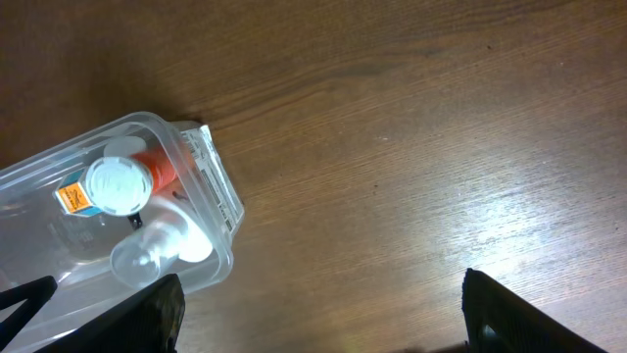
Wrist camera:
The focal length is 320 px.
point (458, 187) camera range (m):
0.313
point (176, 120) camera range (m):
0.308
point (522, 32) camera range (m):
0.277
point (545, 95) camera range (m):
0.289
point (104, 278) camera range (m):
0.354
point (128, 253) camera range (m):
0.183
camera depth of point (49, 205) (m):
0.335
